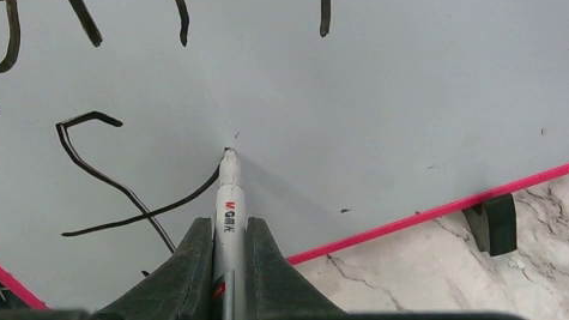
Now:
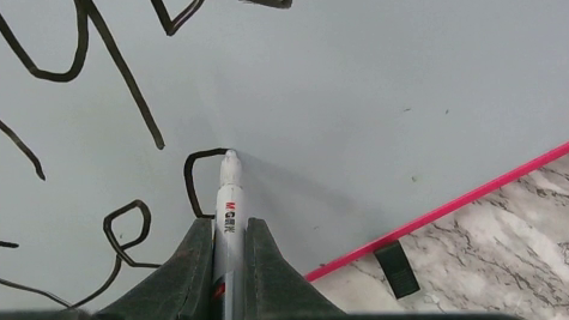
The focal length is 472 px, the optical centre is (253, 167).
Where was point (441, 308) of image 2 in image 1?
[526, 275]
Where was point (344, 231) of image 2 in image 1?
[453, 176]
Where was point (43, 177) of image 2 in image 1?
[184, 42]
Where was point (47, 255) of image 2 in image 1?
[148, 143]
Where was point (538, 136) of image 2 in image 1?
out of view
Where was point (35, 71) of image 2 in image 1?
out of view
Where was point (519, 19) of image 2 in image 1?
out of view
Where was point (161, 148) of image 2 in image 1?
[322, 33]
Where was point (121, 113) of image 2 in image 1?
out of view
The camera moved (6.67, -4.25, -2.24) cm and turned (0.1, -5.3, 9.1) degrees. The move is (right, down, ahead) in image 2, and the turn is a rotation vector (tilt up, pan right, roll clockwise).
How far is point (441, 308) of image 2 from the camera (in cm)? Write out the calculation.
Same point in image 1: (526, 275)
Lens distortion: small
With the camera's turn undone = (526, 275) rotated by (-0.1, 5.3, -9.1) degrees = (603, 232)
Parallax in x = 603 - 441 = 162 px
Pixels from centre = 603 - 253 = 350 px
Depth = (focal length * move right - pixels from centre * move ahead) / parallax = (472 * 6.67 - 350 * (-2.24)) / 162 = (3148.24 - (-784)) / 162 = 3932.24 / 162 = 24.3 cm
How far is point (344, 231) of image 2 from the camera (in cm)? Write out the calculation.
Same point in image 1: (453, 176)
Lens distortion: small
With the camera's turn undone = (453, 176) rotated by (-0.1, 5.3, -9.1) degrees = (505, 140)
Parallax in x = 505 - 344 = 161 px
Pixels from centre = 505 - 253 = 252 px
Depth = (focal length * move right - pixels from centre * move ahead) / parallax = (472 * 6.67 - 252 * (-2.24)) / 161 = (3148.24 - (-564.48)) / 161 = 3712.72 / 161 = 23.1 cm
